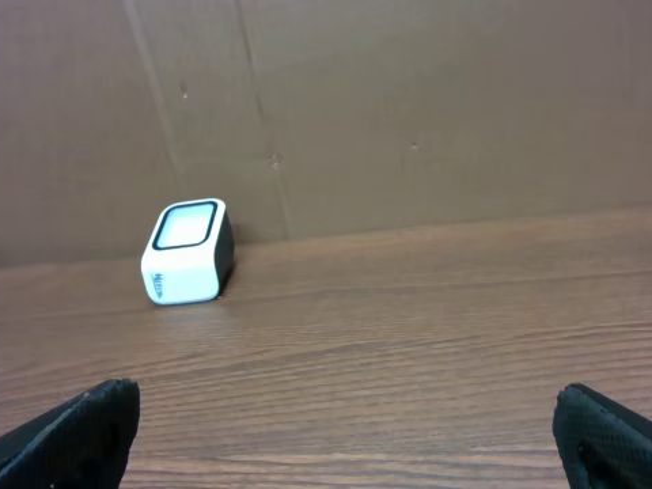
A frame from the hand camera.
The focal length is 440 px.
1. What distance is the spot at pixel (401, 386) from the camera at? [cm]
Roughly 35.0 cm
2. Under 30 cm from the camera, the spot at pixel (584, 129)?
No
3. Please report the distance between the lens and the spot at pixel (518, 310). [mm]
Roughly 411 mm
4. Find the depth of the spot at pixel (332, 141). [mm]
Roughly 592 mm
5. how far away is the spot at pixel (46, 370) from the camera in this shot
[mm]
Roughly 457 mm
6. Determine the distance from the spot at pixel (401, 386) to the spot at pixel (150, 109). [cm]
Roughly 49.3 cm
